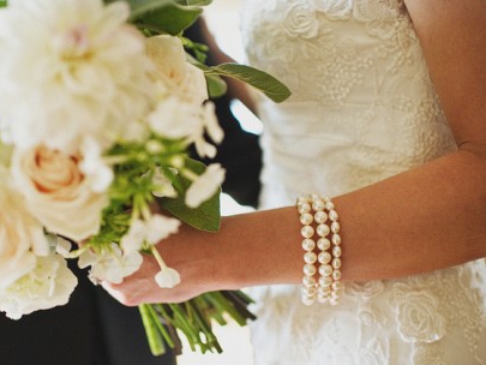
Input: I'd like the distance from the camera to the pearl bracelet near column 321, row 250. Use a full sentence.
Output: From where the picture was taken, the pearl bracelet near column 321, row 250 is about 0.630 m away.
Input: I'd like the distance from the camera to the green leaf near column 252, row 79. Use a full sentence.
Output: From where the picture was taken, the green leaf near column 252, row 79 is about 0.622 m away.
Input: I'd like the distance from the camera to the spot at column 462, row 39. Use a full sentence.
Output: From where the picture was taken, the spot at column 462, row 39 is about 0.603 m away.
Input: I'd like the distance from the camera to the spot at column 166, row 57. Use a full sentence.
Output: From where the picture was taken, the spot at column 166, row 57 is about 0.524 m away.
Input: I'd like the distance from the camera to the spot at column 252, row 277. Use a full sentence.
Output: From where the picture was taken, the spot at column 252, row 277 is about 0.639 m away.
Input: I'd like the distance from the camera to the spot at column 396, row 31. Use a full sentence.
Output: From where the picture was taken, the spot at column 396, row 31 is about 0.662 m away.
